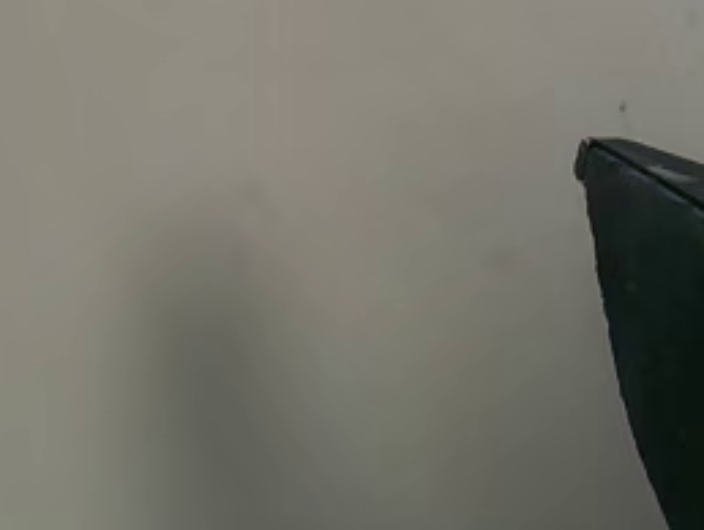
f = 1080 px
[request] Tell me the distance between the camera and the spot at pixel [178, 441]. Measure in mm.
[reply] 180 millimetres
[request] Which one's nearer, the spot at pixel [697, 482] or the spot at pixel [563, 23]?
[reply] the spot at pixel [697, 482]
[request] Please give distance of the spot at pixel [178, 441] from the spot at pixel [697, 482]. Measure in mm.
[reply] 97 millimetres
[request] What's the z-distance of the spot at pixel [165, 427] from the camera? Measure in mm.
[reply] 180 millimetres
